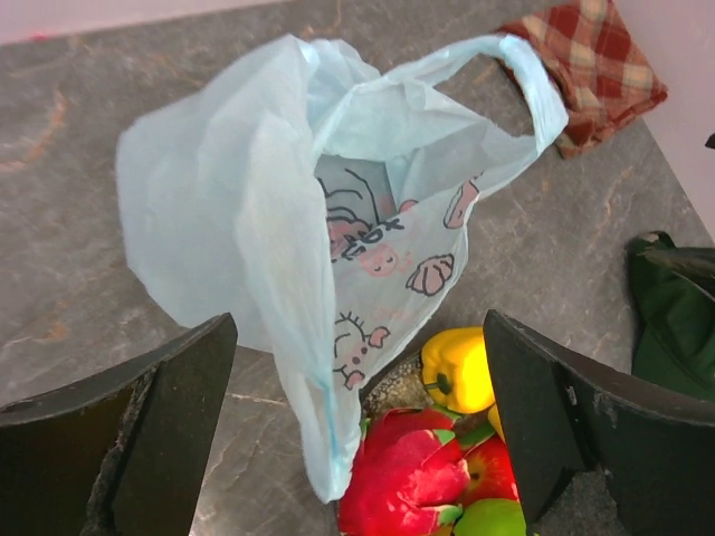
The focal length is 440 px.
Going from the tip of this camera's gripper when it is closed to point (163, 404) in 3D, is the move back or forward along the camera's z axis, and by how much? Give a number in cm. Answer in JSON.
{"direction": "back", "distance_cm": 5.3}

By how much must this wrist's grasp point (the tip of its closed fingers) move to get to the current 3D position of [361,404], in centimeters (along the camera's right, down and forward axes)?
(-0.1, 11.2, 27.2)

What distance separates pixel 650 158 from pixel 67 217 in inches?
31.00

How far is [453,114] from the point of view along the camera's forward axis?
405 mm

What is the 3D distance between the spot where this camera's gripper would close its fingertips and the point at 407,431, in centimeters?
23.8

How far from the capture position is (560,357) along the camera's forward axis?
0.104 meters

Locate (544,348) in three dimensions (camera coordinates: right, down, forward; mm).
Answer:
(46, 20, 111)

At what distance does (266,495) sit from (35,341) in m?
0.232

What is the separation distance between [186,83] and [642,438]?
49.4cm

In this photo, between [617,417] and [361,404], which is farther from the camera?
[361,404]

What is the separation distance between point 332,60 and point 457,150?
14.4cm

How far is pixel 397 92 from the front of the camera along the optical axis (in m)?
0.395

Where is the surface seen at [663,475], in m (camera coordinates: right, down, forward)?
(0.043, 0.029, 0.062)

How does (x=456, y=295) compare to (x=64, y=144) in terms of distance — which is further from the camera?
(x=456, y=295)

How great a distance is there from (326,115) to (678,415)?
35.8 cm

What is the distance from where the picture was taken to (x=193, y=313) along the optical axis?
0.364 metres

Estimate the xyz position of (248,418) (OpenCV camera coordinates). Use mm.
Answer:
(-104, 134, 393)

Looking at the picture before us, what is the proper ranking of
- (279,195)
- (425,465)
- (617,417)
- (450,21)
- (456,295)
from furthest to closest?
1. (450,21)
2. (456,295)
3. (425,465)
4. (279,195)
5. (617,417)

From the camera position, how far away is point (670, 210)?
670mm

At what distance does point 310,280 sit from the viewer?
0.771 ft

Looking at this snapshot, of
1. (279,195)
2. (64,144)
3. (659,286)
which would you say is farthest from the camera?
(659,286)

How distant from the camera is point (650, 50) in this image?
690mm

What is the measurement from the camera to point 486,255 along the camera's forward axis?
527 mm

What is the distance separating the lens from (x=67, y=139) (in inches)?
15.58

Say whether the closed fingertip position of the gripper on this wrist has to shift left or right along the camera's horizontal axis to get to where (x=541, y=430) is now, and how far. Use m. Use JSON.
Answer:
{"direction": "right", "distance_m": 0.044}

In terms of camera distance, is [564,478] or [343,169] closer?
[564,478]

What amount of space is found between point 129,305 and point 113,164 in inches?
5.29
